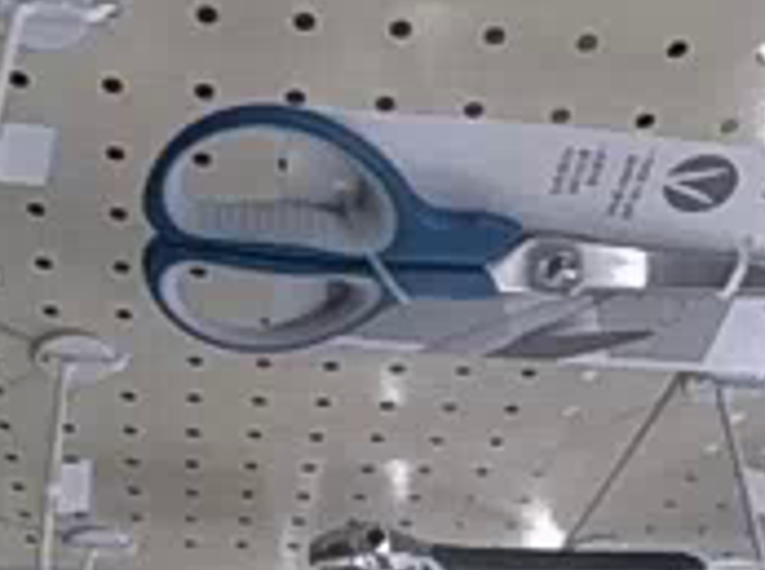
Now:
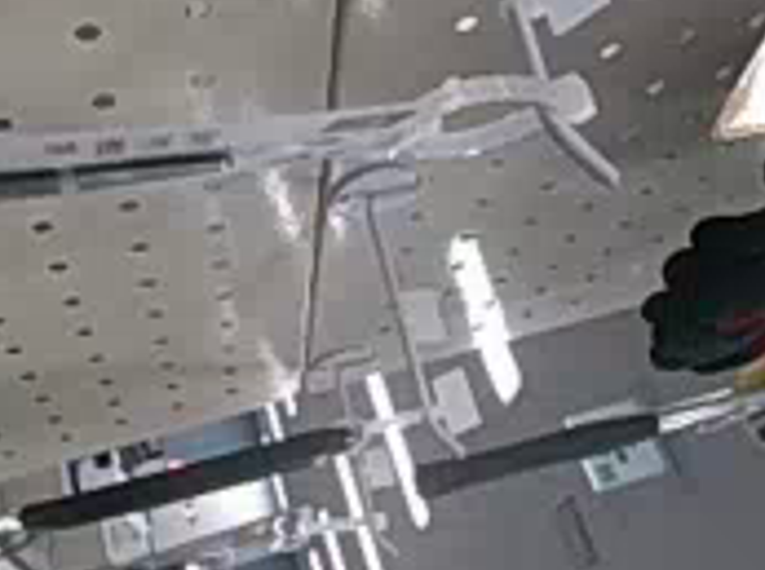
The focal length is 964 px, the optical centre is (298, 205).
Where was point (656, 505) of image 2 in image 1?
out of view
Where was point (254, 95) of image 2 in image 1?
hidden
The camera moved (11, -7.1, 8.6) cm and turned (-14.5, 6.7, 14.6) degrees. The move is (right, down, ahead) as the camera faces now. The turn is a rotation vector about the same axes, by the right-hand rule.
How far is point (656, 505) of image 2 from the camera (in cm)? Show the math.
Match in image 1: out of view, so can't triangulate
Estimated depth ~ 264.7 cm
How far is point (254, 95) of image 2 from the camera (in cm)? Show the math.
Match in image 1: hidden, so can't triangulate
Estimated depth ~ 28.9 cm
